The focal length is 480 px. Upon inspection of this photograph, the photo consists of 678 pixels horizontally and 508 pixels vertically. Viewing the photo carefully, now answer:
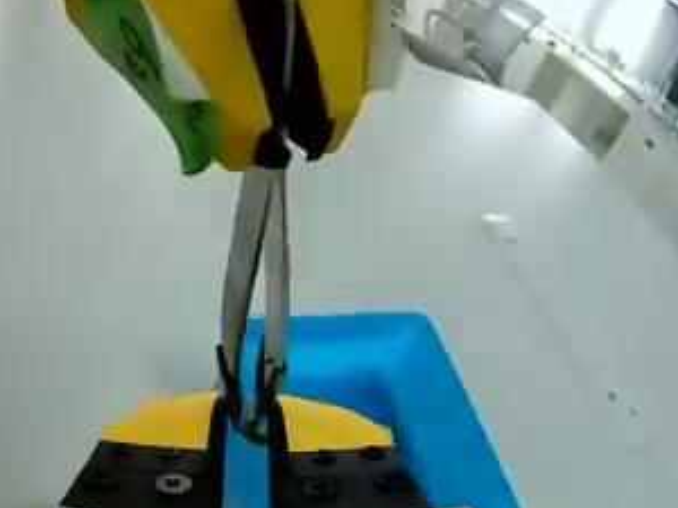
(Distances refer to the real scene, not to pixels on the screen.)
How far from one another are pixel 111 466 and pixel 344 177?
395mm

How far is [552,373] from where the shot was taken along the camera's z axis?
37.3 cm

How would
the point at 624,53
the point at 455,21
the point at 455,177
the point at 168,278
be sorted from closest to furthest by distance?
the point at 168,278 → the point at 455,177 → the point at 455,21 → the point at 624,53

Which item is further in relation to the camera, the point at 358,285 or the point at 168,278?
the point at 358,285

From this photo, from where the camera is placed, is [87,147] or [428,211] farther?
[428,211]

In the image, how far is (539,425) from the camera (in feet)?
1.06

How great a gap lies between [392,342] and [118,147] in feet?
0.83

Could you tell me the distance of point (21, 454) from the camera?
0.551ft

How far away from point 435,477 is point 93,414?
18.1 cm

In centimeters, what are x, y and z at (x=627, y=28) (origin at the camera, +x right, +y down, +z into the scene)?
(330.2, -224.5, 413.1)

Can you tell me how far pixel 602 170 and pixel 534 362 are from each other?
2.481 feet

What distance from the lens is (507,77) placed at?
2.72m

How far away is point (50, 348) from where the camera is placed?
0.695 ft

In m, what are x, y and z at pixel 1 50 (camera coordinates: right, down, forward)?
(-0.338, -0.199, 0.362)

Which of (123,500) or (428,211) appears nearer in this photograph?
(123,500)

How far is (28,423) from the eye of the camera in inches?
7.09

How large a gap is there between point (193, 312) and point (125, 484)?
0.20m

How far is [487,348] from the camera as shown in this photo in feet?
1.19

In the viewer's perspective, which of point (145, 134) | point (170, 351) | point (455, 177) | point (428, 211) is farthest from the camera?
point (455, 177)

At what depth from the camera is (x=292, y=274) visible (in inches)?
13.07

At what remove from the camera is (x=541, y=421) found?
1.077ft

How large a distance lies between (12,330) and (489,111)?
2.762ft

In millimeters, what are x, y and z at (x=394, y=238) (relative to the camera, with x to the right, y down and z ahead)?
(48, -13, 414)
